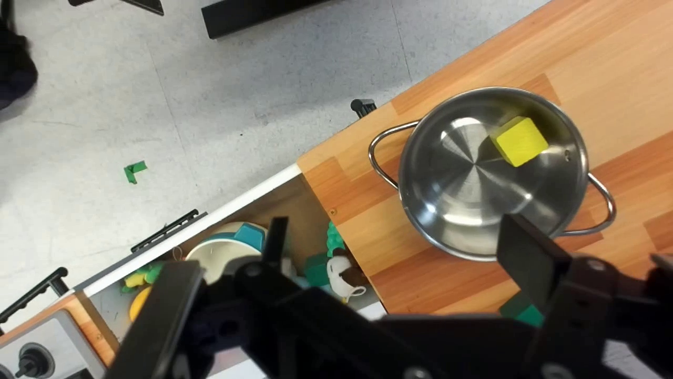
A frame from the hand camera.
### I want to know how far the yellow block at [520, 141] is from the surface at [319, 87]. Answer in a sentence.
The distance from the yellow block at [520, 141] to the surface at [319, 87] is 694mm.

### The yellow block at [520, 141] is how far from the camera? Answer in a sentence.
The range from the camera to the yellow block at [520, 141] is 314mm.

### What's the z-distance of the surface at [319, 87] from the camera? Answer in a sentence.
From the viewpoint of this photo, the surface at [319, 87] is 947mm away.

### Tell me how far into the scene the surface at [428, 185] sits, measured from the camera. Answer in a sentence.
Along the camera's viewing axis, the surface at [428, 185] is 340mm out.

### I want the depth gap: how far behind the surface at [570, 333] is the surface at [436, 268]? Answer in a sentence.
Along the depth axis, the surface at [436, 268] lies beyond the surface at [570, 333] by 309mm.

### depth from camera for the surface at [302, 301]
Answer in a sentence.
Along the camera's viewing axis, the surface at [302, 301] is 91mm out.

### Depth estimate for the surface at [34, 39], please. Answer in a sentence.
The distance between the lens and the surface at [34, 39] is 1055mm.

